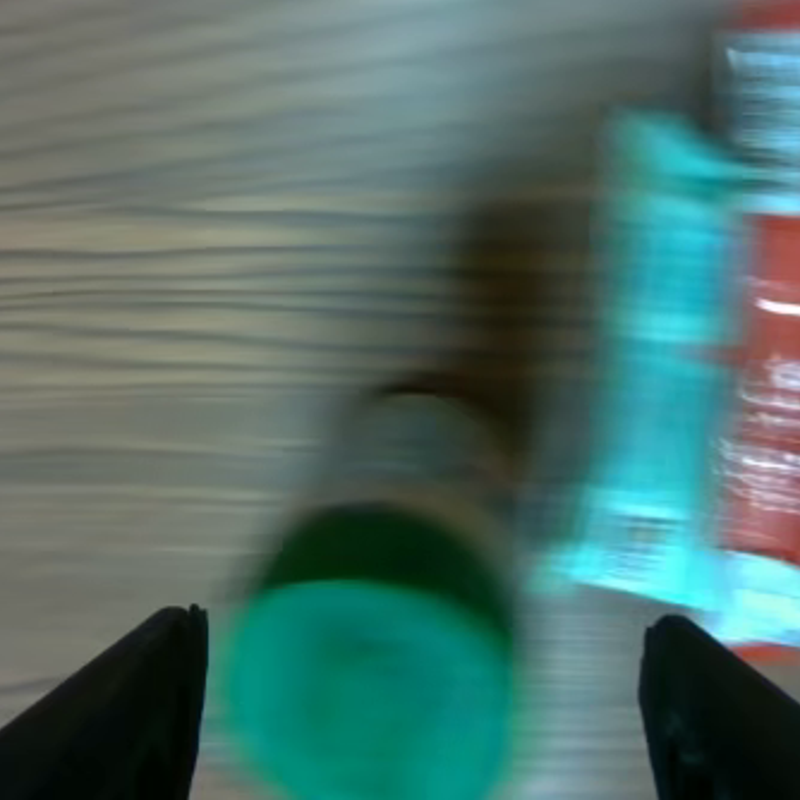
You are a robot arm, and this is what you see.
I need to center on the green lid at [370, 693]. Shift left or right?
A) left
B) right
A
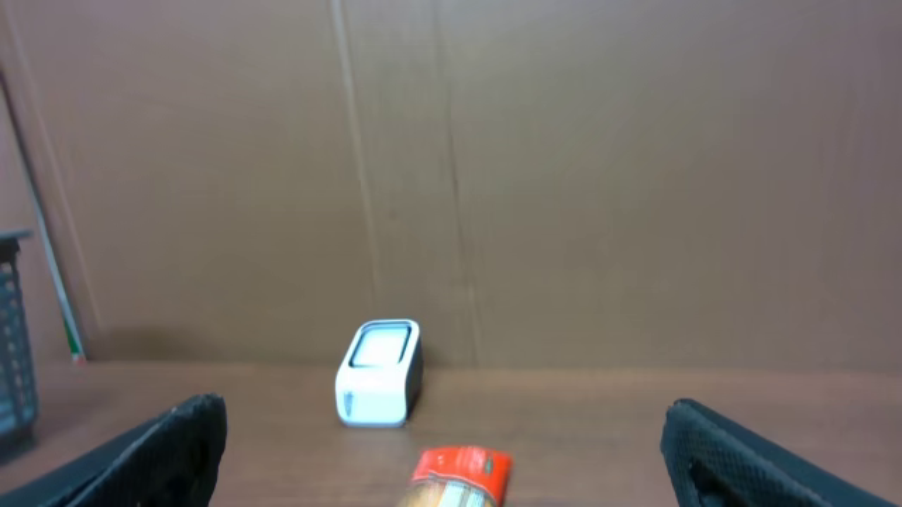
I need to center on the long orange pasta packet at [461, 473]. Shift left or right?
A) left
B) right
B
